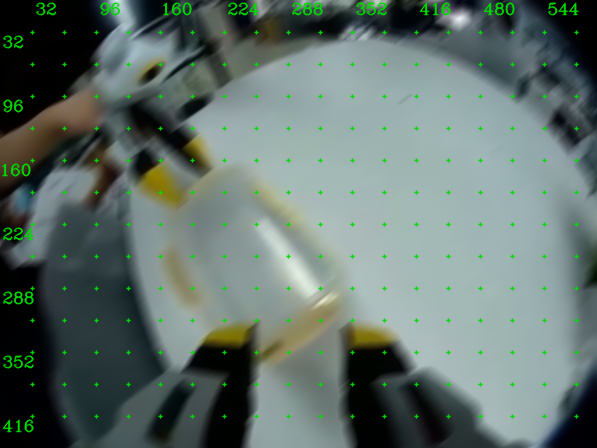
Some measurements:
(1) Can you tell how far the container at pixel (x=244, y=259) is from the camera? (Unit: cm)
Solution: 24.0
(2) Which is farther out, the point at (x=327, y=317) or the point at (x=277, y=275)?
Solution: point at (x=277, y=275)
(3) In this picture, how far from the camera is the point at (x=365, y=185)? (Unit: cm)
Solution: 25.4
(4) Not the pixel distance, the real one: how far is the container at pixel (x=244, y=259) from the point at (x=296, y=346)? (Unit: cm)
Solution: 11.6
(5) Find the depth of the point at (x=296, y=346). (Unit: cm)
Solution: 18.5
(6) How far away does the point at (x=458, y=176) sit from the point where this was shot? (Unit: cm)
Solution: 23.3
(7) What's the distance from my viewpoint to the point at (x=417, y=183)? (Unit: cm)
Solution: 24.1
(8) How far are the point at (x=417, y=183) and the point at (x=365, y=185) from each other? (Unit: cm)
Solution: 7.2
